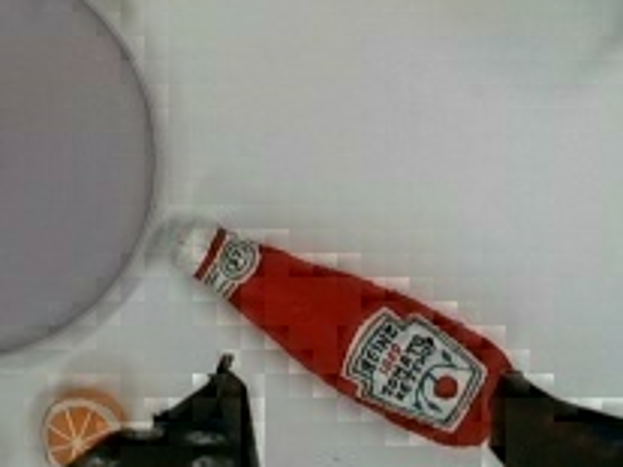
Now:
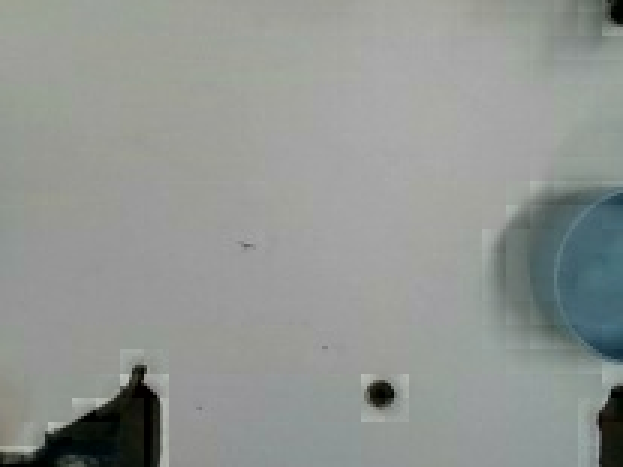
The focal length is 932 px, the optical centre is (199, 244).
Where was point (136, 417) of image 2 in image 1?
on the gripper
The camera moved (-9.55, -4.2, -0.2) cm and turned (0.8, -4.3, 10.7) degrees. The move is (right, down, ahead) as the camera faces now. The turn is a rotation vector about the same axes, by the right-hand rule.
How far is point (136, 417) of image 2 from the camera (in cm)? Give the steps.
In image 1: it moves with the camera, so can't triangulate
Depth ~ 13.8 cm
